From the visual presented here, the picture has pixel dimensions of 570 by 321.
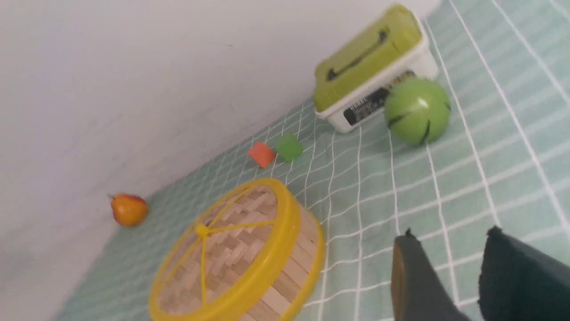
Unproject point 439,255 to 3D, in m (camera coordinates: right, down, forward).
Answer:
(0.140, 0.084, 0.389)

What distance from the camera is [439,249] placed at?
0.392m

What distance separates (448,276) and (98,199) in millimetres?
1053

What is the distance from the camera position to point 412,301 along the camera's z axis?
0.267ft

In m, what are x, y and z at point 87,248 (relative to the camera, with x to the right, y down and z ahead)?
(-0.636, 0.247, 1.254)

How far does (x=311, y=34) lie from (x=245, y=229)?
46.7cm

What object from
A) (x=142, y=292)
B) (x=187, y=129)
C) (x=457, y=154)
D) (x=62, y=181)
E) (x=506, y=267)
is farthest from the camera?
(x=62, y=181)

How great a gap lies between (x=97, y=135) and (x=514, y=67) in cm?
91.4

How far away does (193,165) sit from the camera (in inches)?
41.27

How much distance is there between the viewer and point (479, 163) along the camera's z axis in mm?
426

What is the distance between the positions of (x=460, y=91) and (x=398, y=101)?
10.7 centimetres

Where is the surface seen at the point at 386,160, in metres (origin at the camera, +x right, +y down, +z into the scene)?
(0.123, -0.010, 0.535)

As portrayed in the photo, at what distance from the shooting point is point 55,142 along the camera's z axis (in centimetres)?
102.7

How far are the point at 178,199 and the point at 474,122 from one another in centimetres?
74.0

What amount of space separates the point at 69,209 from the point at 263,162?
75.0cm

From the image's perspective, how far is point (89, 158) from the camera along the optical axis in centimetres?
105.7

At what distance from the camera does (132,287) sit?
82.4cm

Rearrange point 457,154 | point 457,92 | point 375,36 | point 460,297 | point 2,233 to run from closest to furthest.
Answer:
point 460,297 → point 457,154 → point 457,92 → point 375,36 → point 2,233

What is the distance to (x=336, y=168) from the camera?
23.69 inches

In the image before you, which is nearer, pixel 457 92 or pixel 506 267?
pixel 506 267

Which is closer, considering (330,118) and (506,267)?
(506,267)

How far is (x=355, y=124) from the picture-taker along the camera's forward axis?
2.087 ft

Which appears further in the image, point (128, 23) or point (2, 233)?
point (2, 233)
